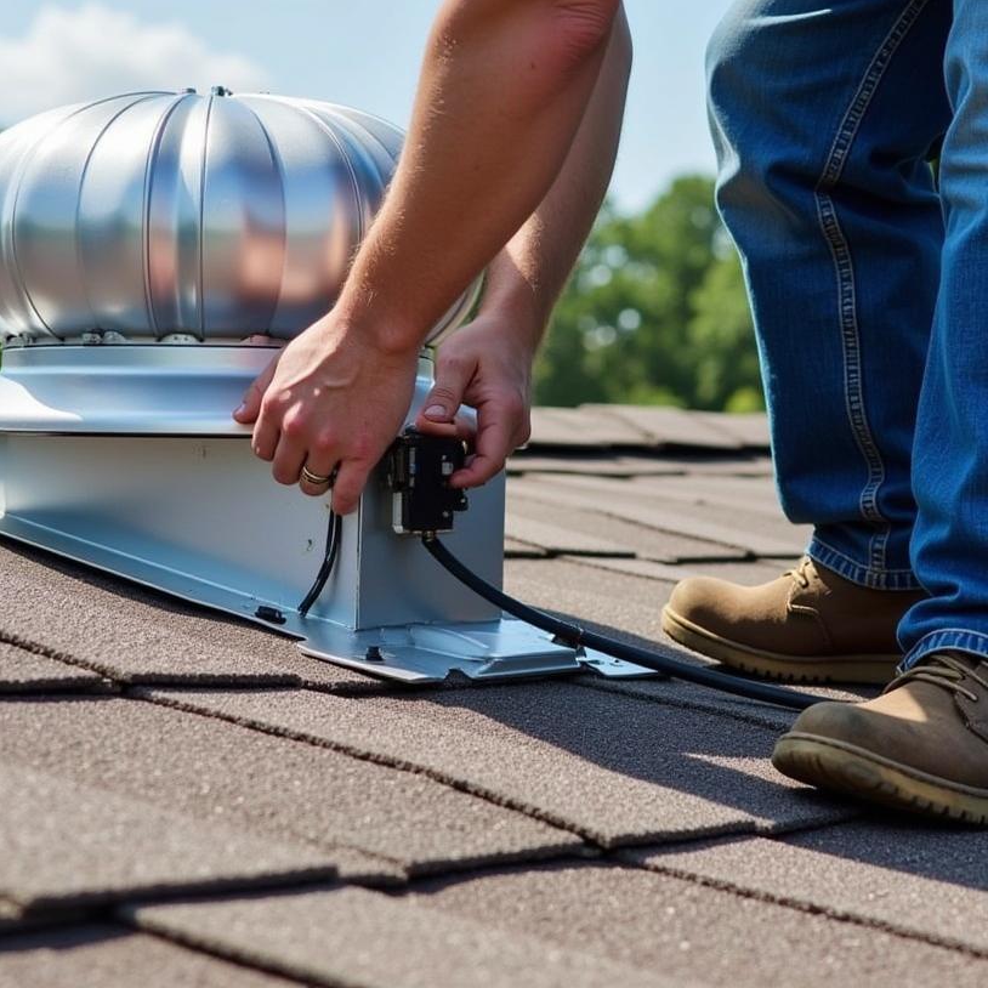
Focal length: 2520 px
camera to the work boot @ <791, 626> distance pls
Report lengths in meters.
2.080 meters

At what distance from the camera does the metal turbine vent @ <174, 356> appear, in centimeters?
198.3 centimeters

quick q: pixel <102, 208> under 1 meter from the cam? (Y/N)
N

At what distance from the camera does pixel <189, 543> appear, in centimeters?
199.4 centimeters

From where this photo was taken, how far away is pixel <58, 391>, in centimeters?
201.4 centimeters

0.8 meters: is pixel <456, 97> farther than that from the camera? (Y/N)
Y

